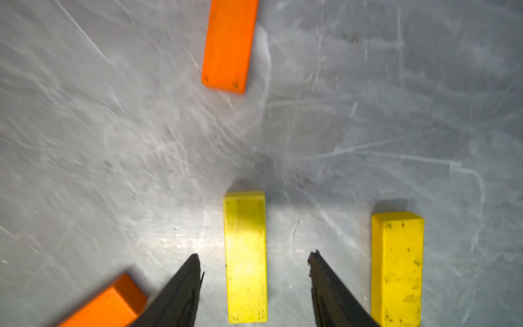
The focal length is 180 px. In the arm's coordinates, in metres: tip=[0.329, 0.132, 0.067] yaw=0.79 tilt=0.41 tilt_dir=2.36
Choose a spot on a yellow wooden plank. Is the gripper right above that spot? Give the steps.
Yellow wooden plank: pixel (245, 224)
Going straight down, the gripper lands at: (257, 234)
Error right in the picture ~ -0.007 m
Error up in the picture ~ 0.007 m
Picture right, in the arm's axes = (cos(yaw), sin(yaw)) = (cos(0.79), sin(0.79)) = (0.704, 0.710)
Picture up, in the arm's axes = (-sin(yaw), cos(yaw)) = (-0.710, 0.704)
Move = error right * picture right + error up * picture up = -0.007 * (0.704, 0.710) + 0.007 * (-0.710, 0.704) = (-0.010, 0.000) m
Goal = tip + move = (0.329, 0.132) + (-0.010, 0.000) = (0.319, 0.132) m
Length of the move = sqrt((-0.010)**2 + 0.000**2) = 0.010 m
Lined up (within 0.02 m)? 0.010 < 0.02, so yes
